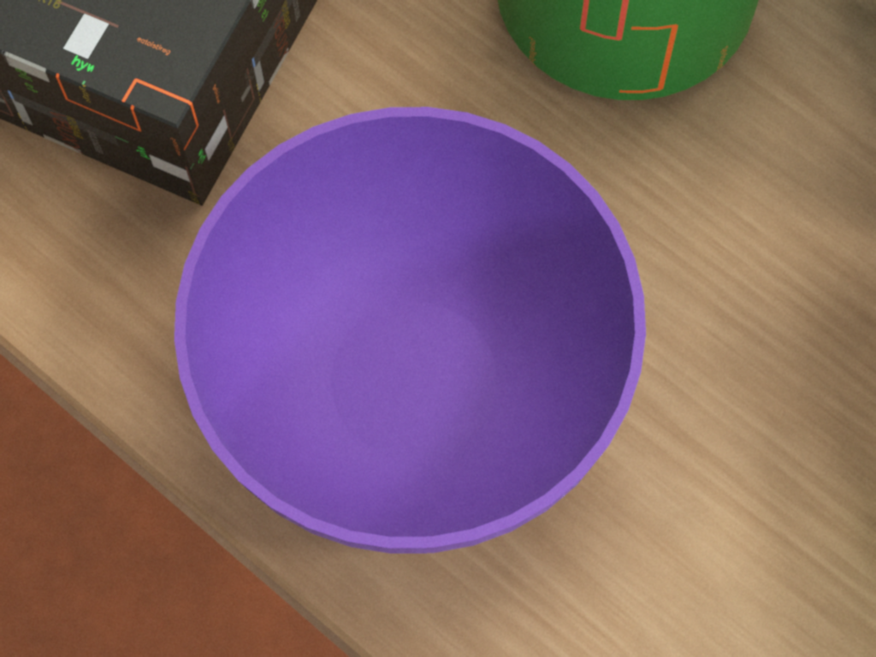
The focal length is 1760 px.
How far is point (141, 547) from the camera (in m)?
1.451
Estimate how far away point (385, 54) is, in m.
0.579
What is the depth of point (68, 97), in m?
0.525
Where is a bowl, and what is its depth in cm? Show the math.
Location: (410, 329)
Edges: (234, 183), (586, 472)
Apparent size = √((586 − 234)² + (472 − 183)²) = 455 px
Real size ≈ 12.9 cm
Distance from the camera = focal length × real size ÷ apparent size = 1760 × 12.9 ÷ 455 = 49.9 cm
